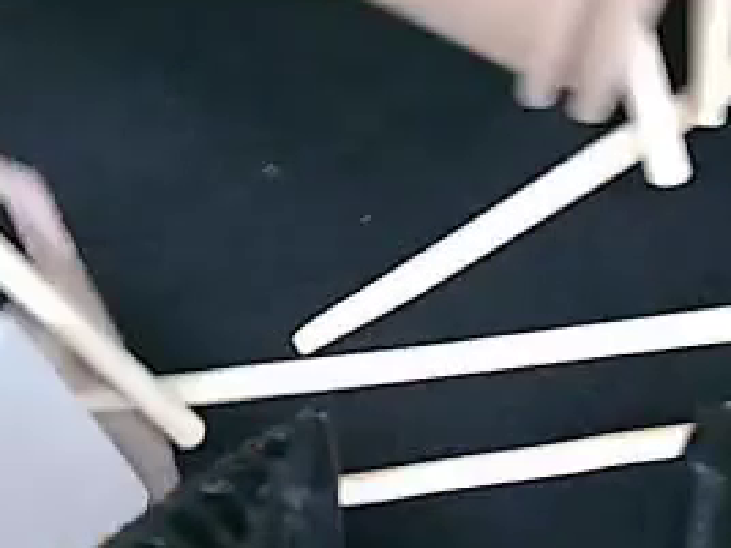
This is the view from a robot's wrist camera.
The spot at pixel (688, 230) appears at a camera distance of 200 millimeters.
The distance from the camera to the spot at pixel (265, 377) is 216 millimeters.
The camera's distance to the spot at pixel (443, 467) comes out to 223 millimeters.
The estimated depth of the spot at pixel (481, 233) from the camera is 199 millimeters.
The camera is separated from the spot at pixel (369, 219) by 202 millimeters.
